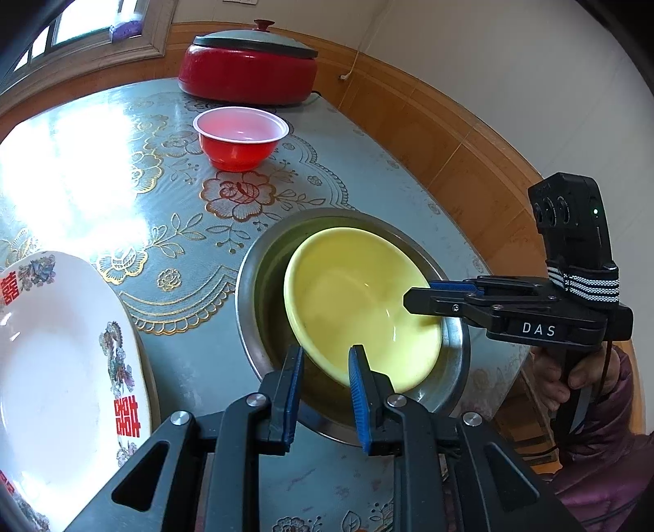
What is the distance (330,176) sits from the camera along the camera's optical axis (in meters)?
0.34

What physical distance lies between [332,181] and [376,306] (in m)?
0.23

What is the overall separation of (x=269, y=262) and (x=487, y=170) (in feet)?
3.54

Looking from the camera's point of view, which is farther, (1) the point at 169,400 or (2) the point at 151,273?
(2) the point at 151,273

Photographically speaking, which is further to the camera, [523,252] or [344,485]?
[523,252]

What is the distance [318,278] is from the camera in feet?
0.54

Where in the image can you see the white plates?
[53,360]

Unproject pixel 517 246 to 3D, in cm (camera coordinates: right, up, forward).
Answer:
(78.9, 16.2, 80.6)

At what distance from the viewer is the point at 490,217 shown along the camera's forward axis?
2.846 ft

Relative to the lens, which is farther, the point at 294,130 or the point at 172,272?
the point at 294,130

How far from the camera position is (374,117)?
116.3 centimetres

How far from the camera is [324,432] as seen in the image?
0.11 m

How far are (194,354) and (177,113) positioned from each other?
440mm

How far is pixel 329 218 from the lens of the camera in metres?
0.18

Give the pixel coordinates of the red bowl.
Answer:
(239, 137)

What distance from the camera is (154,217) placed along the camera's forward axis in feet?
0.67

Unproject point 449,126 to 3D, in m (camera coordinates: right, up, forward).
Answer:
(0.566, 0.726, 0.872)

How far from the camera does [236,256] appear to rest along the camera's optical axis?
0.708 feet

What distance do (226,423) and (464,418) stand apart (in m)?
0.07

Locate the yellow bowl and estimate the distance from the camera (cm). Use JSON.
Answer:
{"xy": [360, 303], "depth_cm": 17.0}

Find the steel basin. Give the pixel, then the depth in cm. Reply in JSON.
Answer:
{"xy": [261, 261], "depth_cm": 14.9}
